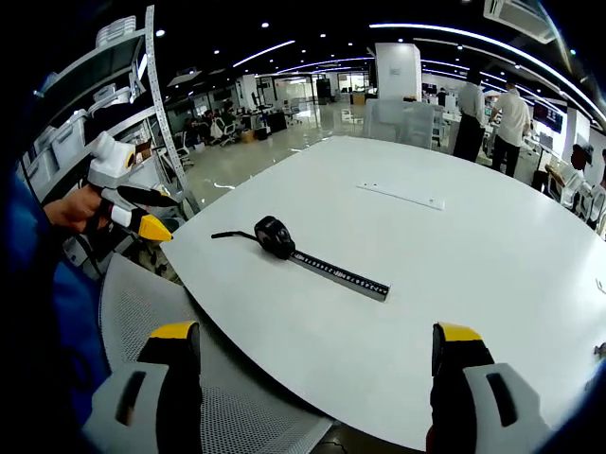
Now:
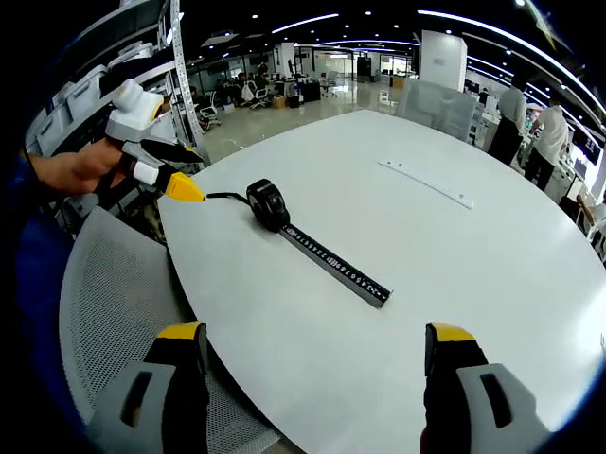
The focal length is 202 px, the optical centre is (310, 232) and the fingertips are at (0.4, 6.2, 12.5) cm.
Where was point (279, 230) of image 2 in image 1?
[288, 257]
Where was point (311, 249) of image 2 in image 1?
[318, 267]
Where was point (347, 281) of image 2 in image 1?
[353, 286]
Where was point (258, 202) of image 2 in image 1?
[269, 236]
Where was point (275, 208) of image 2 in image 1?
[283, 239]
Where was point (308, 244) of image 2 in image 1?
[315, 264]
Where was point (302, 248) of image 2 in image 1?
[311, 267]
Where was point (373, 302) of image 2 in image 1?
[377, 297]
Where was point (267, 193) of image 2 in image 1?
[275, 228]
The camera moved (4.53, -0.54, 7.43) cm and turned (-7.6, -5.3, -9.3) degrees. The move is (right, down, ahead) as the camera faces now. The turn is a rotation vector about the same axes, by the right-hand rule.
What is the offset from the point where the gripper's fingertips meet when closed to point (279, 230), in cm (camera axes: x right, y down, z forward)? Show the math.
Match in image 1: (288, 257)
Lens distortion: small
With the camera's turn undone = (288, 257) rotated by (7.6, 5.3, 9.3) degrees = (305, 228)
Parallax in x = 305 - 279 = 26 px
Pixels from centre = 305 - 310 = -5 px
Depth = (focal length * move right - pixels from centre * move ahead) / parallax = (202 * 4.53 - (-5) * 7.43) / 26 = (915.06 - (-37.15)) / 26 = 952.21 / 26 = 36.6 cm
Right of the camera = (x - centre x) * depth / focal length = (279 - 310) * 36.6 / 202 = -5.6 cm
Down from the camera = (y - centre y) * depth / focal length = (230 - 232) * 36.6 / 202 = -0.4 cm
From the fingertips = (right, down, depth) - fingertips = (-5.6, -0.4, 36.6) - (0.4, 6.2, 12.5) = (-6.0, -6.6, 24.1) cm
Between the fingers? no
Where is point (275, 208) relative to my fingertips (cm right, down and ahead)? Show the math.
Match in image 1: (283, 239)
Lens distortion: small
With the camera's turn undone = (283, 239) rotated by (7.6, 5.3, 9.3) degrees = (303, 209)
Parallax in x = 303 - 275 = 28 px
Pixels from centre = 303 - 310 = -7 px
Depth = (focal length * move right - pixels from centre * move ahead) / parallax = (202 * 4.53 - (-7) * 7.43) / 28 = (915.06 - (-52.01)) / 28 = 967.07 / 28 = 34.5 cm
Right of the camera ≈ -6.2 cm
Down from the camera ≈ -4.1 cm
From the fingertips = (right, down, depth) - fingertips = (-6.2, -4.1, 34.5) - (0.4, 6.2, 12.5) = (-6.6, -10.3, 22.0) cm
Between the fingers? no
